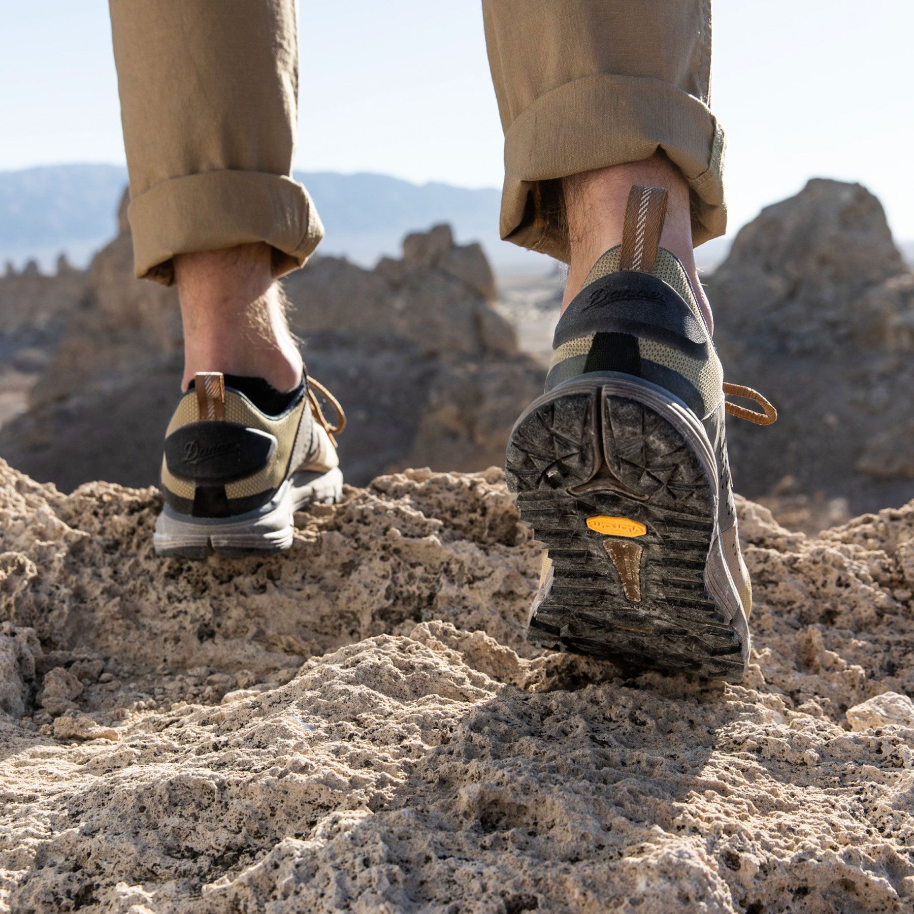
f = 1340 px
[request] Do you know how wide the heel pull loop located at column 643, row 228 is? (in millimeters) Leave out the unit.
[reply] 22
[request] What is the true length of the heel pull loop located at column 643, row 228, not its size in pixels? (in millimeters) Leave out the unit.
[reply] 48
